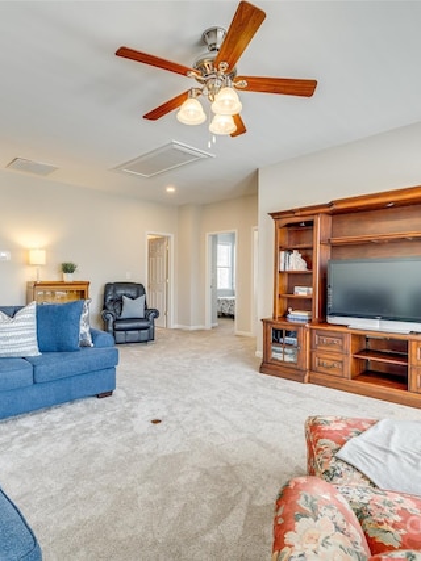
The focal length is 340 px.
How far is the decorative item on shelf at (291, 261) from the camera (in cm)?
419.5
